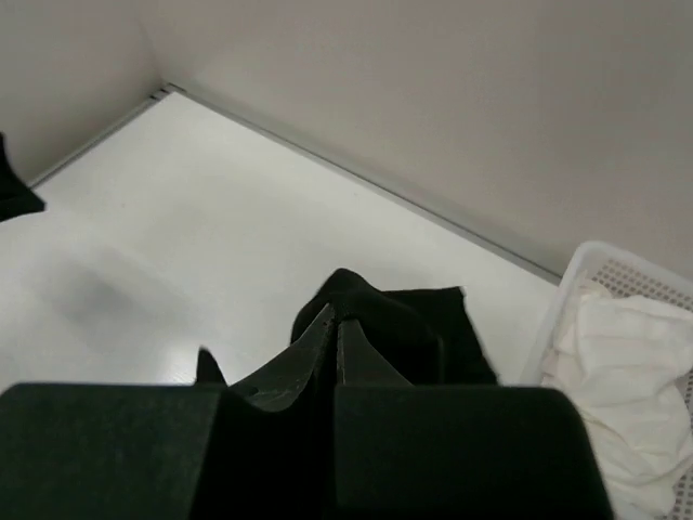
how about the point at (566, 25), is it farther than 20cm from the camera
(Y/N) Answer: Y.
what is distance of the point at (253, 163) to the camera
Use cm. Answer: 82.8cm.
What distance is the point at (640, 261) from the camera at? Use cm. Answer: 61.8cm.
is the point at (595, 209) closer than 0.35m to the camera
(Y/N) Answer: N.
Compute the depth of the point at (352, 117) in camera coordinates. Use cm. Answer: 72.4cm.
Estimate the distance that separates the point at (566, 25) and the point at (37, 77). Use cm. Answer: 82.9cm.
